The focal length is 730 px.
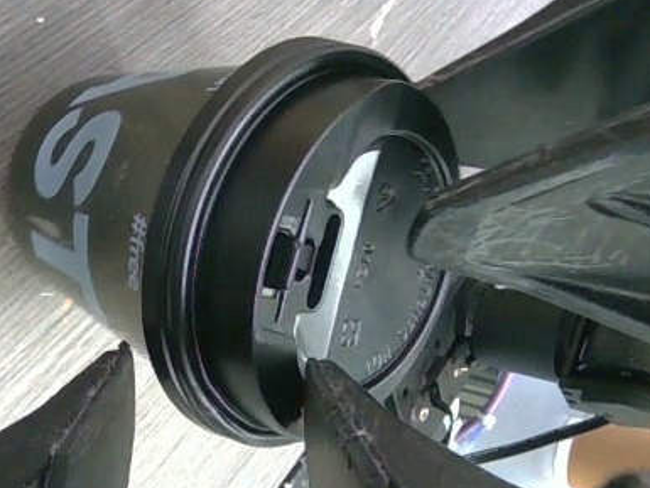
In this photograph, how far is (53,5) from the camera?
0.666 feet

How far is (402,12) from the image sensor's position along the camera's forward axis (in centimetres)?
36.7

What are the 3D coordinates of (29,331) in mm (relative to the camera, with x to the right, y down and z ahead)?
(-89, 26, 209)

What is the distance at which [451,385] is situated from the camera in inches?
17.81

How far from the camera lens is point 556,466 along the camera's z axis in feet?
2.28

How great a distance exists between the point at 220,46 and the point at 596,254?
0.519ft

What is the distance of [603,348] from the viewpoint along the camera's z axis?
0.39 m

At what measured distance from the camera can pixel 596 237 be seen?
155mm

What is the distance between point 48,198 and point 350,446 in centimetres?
11.0

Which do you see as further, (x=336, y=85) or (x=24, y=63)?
(x=24, y=63)

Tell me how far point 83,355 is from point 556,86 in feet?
0.52

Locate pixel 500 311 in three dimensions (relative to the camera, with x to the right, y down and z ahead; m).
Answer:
(0.099, 0.040, 0.436)

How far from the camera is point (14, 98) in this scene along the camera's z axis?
196 millimetres

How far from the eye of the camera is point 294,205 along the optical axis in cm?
13.2

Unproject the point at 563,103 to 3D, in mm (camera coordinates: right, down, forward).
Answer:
(59, -35, 194)

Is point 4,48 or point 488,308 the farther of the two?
point 488,308

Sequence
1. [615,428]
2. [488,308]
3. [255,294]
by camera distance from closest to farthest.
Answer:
[255,294] → [488,308] → [615,428]

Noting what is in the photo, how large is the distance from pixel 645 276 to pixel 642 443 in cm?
56.8

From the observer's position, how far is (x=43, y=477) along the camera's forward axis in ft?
0.26

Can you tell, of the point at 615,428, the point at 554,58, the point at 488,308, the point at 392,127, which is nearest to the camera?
the point at 392,127

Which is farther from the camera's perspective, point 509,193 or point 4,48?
point 4,48

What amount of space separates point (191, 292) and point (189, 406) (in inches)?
0.93
